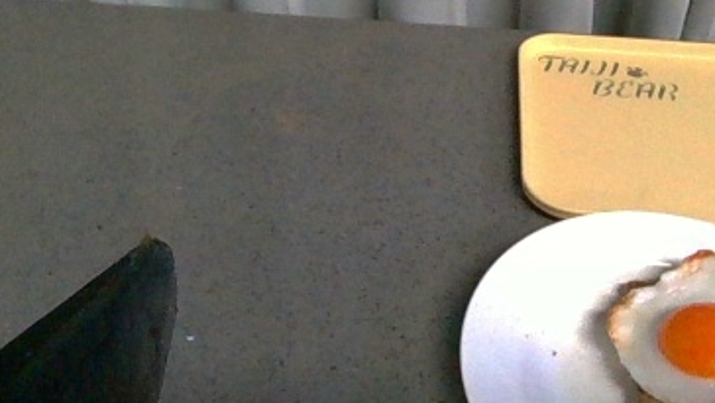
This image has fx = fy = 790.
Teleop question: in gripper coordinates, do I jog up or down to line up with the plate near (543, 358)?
You'd move down.
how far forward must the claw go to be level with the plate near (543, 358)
Close to 7.5 inches.
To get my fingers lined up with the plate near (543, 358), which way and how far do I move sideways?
Estimate: 2.1 inches to the right.
